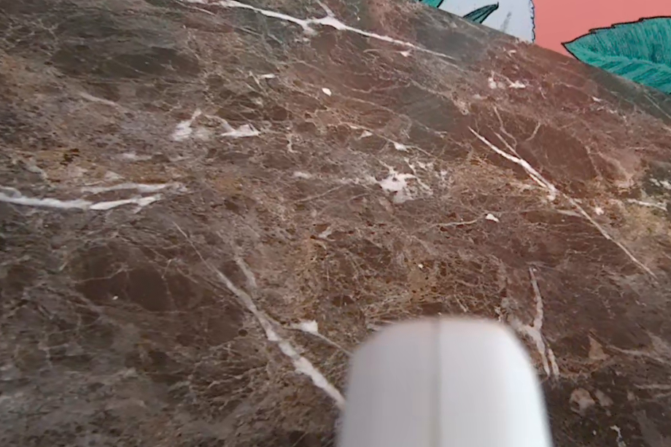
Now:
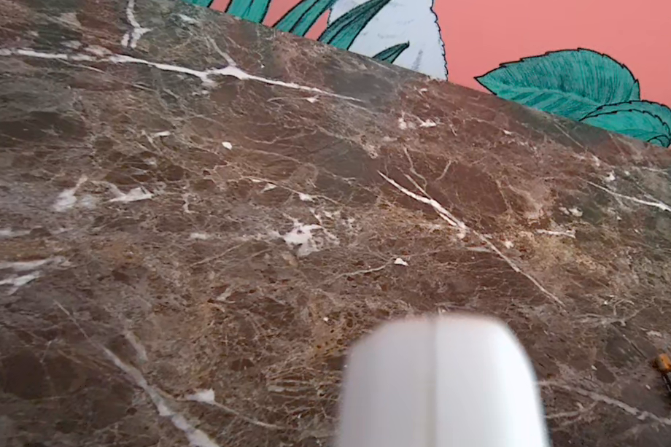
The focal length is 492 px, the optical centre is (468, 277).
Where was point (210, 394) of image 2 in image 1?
[313, 325]
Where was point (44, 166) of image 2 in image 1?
[163, 98]
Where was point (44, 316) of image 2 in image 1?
[164, 235]
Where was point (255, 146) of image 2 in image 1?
[353, 95]
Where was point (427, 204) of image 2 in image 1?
[517, 164]
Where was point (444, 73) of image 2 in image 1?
[531, 37]
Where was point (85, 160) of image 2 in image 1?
[199, 95]
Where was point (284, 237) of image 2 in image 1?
[381, 183]
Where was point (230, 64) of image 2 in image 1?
[328, 14]
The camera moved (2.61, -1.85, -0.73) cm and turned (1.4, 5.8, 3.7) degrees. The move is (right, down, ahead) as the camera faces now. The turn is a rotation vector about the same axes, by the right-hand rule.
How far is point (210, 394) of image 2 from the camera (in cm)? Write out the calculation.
Match in image 1: (313, 325)
Lens distortion: small, but non-square pixels can throw off triangulation
Depth ≈ 22.5 cm
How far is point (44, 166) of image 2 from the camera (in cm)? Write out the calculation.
Match in image 1: (163, 98)
Lens distortion: small, but non-square pixels can throw off triangulation
Depth ≈ 26.2 cm
